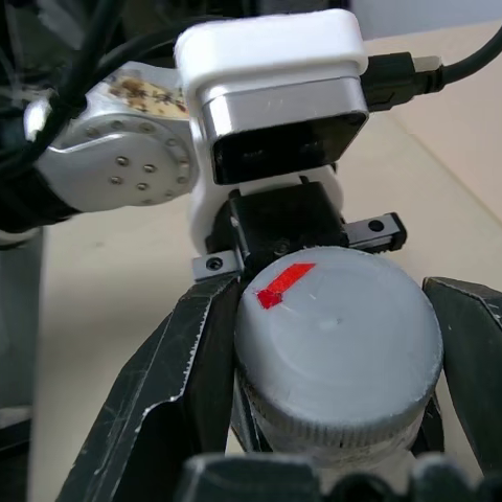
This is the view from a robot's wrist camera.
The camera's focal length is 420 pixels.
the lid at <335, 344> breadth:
4cm.
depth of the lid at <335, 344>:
9cm.
